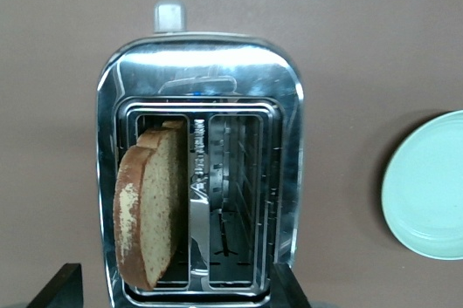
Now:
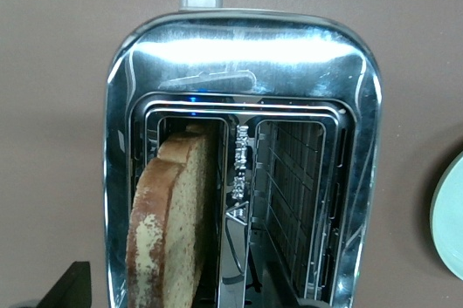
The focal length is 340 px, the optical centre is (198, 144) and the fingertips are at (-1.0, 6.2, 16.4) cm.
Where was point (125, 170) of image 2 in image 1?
[113, 156]
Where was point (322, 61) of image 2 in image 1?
[255, 69]
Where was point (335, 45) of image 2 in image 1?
[264, 58]
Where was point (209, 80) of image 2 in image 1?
[172, 86]
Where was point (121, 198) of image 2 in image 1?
[111, 177]
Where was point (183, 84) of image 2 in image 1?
[153, 90]
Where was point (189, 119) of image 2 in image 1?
[161, 117]
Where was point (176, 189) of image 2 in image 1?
[149, 166]
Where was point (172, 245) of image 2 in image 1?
[146, 207]
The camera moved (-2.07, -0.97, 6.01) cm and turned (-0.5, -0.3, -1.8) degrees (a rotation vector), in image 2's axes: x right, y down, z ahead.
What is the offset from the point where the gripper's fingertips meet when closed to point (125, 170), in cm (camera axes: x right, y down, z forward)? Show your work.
In image 1: (113, 156)
Lens distortion: small
With the camera's turn undone = (113, 156) rotated by (0.5, 0.3, 1.8) degrees = (115, 150)
Shift in y = 150 − 170 = -20 px
Pixels from centre = 150 − 144 = 6 px
Depth = (focal length × move down − pixels from centre × move ahead) / shift = (340 × (-0.97) − 6 × 6.01) / (-20) = (-329.8 − 36.06) / (-20) = -365.86 / (-20) = 18.3 cm
Right of the camera = (x − centre x) × depth / focal length = (125 − 198) × 18.3 / 340 = -3.9 cm
Down from the camera = (y − centre y) × depth / focal length = (170 − 144) × 18.3 / 340 = 1.4 cm
Offset = (right, down, depth) − fingertips = (-3.9, 1.4, 18.3) − (-1.0, 6.2, 16.4) = (-2.9, -4.8, 1.9) cm
Is that point where the fingertips would close? no
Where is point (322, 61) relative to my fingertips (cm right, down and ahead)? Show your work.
In image 1: (255, 69)
Lens distortion: small
With the camera's turn undone = (255, 69) rotated by (0.5, 0.3, 1.8) degrees = (259, 68)
Shift in x = 259 − 322 = -63 px
Pixels from centre = 259 − 198 = 61 px
Depth = (focal length × move right − pixels from centre × move ahead) / shift = (340 × (-2.07) − 61 × 6.01) / (-63) = (-703.8 − 366.61) / (-63) = -1070.41 / (-63) = 17.0 cm
Right of the camera = (x − centre x) × depth / focal length = (322 − 198) × 17.0 / 340 = 6.2 cm
Down from the camera = (y − centre y) × depth / focal length = (61 − 144) × 17.0 / 340 = -4.2 cm
Offset = (right, down, depth) − fingertips = (6.2, -4.2, 17.0) − (-1.0, 6.2, 16.4) = (7.2, -10.4, 0.6) cm
Is that point where the fingertips would close? no
